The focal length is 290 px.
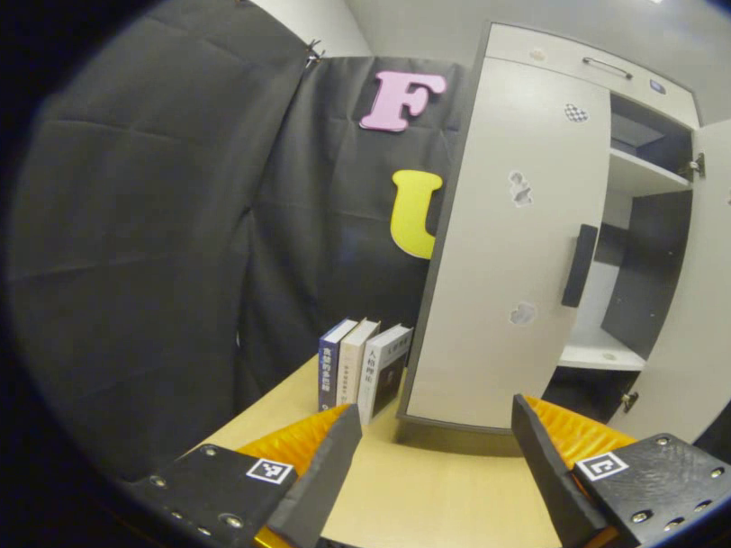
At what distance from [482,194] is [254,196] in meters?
0.88

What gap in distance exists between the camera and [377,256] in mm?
1000

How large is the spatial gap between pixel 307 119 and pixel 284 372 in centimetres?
117.9

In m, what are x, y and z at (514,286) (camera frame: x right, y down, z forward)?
(0.245, 0.026, 0.429)

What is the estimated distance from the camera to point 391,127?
940 mm

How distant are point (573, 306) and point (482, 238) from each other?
0.20m

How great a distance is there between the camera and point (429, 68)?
2.873ft

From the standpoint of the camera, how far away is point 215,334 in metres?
0.91

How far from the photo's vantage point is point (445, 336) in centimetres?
48.5

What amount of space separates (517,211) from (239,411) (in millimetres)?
1309

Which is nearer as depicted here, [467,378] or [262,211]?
[467,378]

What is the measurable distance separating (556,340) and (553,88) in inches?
21.64

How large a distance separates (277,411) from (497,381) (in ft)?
1.86

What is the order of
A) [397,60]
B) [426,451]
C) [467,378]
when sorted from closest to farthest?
[467,378]
[426,451]
[397,60]

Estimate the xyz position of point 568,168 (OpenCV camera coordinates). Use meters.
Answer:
(0.333, -0.205, 0.364)

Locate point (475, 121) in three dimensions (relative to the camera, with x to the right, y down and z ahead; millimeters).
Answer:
(175, -299, 402)

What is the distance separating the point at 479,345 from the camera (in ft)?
1.53

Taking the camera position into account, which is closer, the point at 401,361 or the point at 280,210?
the point at 401,361

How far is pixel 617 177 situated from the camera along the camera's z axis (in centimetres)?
44.6

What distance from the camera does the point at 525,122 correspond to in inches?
14.72

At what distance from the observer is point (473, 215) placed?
1.415 feet

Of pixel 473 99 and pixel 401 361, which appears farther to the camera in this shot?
pixel 401 361

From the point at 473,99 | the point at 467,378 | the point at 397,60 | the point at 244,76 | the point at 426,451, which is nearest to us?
the point at 473,99
